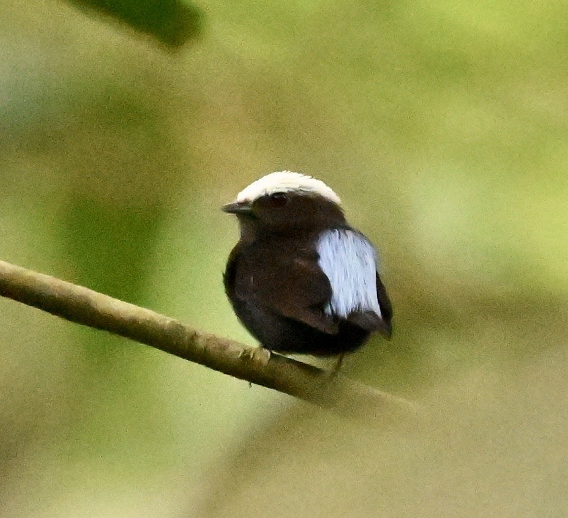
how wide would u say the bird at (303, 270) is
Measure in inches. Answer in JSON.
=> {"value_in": 1.9}
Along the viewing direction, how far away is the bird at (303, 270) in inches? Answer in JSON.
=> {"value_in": 13.6}
